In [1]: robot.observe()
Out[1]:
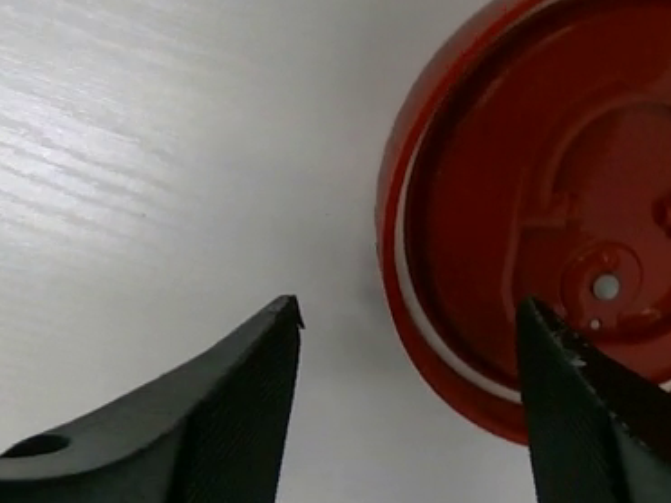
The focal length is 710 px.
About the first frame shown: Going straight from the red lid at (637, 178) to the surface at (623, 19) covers 0.037 meters.
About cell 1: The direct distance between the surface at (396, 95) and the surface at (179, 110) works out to 0.045 meters.
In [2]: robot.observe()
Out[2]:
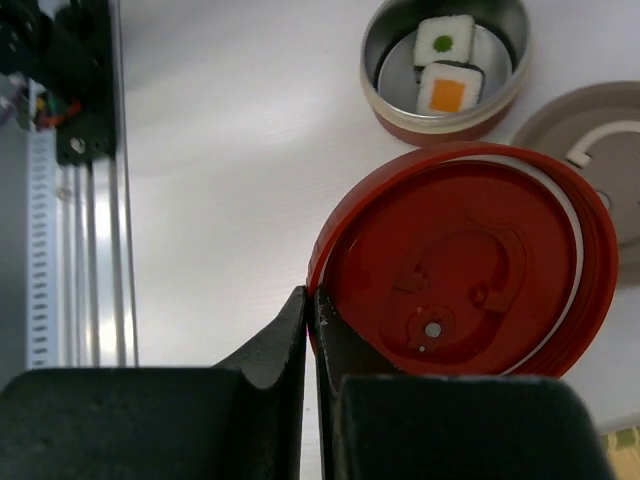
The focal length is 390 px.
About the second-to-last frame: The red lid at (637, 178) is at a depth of 0.155 meters.
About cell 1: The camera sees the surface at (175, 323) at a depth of 0.166 meters.
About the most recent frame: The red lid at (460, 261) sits 0.150 meters from the camera.
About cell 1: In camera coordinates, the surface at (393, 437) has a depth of 0.183 meters.
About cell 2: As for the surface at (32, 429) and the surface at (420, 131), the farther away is the surface at (420, 131).
